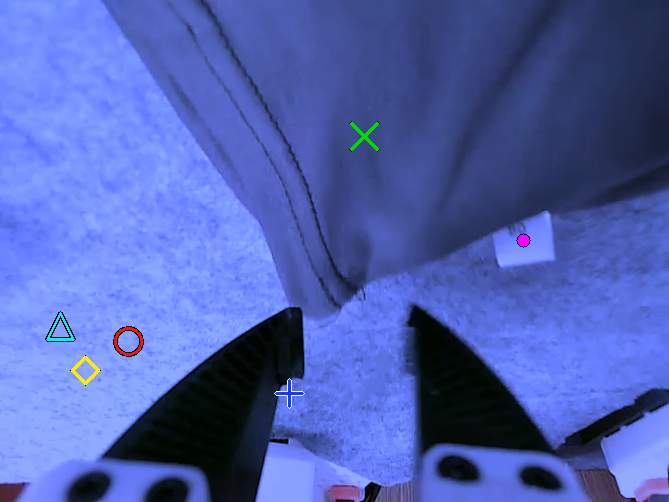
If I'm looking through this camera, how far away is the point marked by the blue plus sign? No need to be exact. 24cm
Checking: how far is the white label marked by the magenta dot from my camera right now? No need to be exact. 16cm
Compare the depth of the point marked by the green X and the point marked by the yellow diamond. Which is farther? the point marked by the yellow diamond
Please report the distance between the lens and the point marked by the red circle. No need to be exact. 22cm
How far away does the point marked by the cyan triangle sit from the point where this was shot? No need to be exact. 21cm
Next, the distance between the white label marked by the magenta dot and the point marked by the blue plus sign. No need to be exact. 14cm
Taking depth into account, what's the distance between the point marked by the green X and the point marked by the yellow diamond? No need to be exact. 19cm
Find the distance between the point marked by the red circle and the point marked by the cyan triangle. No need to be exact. 3cm
